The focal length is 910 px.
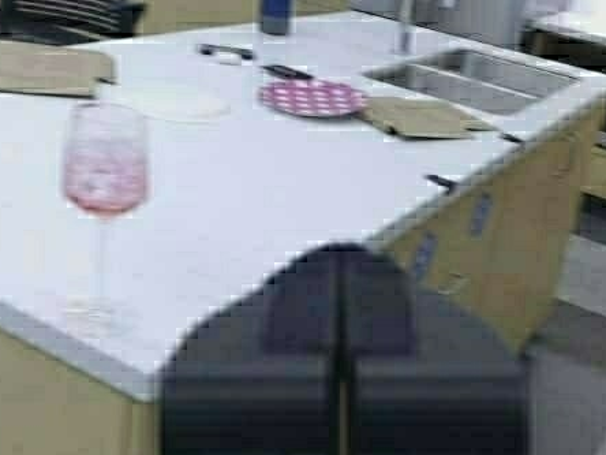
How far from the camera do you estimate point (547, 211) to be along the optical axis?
7.162 feet

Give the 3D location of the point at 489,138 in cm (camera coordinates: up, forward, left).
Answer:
(16.8, 169.9, -35.2)

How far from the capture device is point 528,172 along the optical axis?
6.231 ft

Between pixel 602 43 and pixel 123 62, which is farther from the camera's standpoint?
pixel 602 43

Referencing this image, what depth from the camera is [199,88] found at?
1.706m

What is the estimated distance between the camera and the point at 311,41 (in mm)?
2277

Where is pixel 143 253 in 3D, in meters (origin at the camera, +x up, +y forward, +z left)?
(-0.030, 1.048, 0.181)

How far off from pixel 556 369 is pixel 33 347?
6.284ft

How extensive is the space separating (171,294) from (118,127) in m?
0.222

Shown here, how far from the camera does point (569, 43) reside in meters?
3.657

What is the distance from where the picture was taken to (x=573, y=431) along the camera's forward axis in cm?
227.6

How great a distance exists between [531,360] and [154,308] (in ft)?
6.055

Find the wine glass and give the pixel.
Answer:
(104, 215)

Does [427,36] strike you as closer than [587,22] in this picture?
Yes

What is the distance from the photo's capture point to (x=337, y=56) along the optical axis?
2.160 m

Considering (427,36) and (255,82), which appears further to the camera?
(427,36)

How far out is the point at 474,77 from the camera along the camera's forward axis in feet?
8.290

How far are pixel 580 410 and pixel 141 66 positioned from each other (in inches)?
56.69
